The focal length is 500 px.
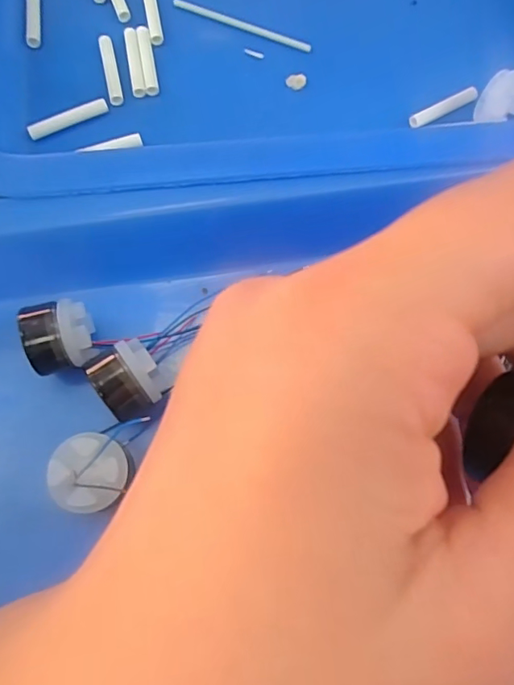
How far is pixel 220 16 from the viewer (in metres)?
0.206

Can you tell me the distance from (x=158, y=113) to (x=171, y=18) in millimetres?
46

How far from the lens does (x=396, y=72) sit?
0.205 metres

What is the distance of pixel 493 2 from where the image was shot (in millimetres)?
212

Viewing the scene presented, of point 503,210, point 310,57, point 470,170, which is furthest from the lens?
point 310,57

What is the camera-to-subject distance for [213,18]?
0.205 metres

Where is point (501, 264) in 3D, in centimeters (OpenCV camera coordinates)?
(3.2, -1.0, 6.5)

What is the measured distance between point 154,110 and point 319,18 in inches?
3.26

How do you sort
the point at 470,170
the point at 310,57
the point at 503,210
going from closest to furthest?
1. the point at 503,210
2. the point at 470,170
3. the point at 310,57

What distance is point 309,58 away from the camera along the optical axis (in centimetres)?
20.4

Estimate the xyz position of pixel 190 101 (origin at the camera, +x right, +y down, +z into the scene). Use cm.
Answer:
(-2.6, -9.5, 19.4)

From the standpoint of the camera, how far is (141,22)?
0.201 metres

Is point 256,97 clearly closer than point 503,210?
No

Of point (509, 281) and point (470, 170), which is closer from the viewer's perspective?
point (509, 281)

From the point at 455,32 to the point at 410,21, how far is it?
0.020m

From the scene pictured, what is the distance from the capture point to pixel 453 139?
188 mm

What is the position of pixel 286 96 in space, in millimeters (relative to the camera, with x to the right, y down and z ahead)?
(12, -98, 197)

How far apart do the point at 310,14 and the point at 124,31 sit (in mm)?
78

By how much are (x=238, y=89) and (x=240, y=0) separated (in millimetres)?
43

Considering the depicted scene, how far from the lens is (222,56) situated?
0.661 ft

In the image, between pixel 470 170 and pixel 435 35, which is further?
pixel 435 35

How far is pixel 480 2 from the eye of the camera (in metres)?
0.214
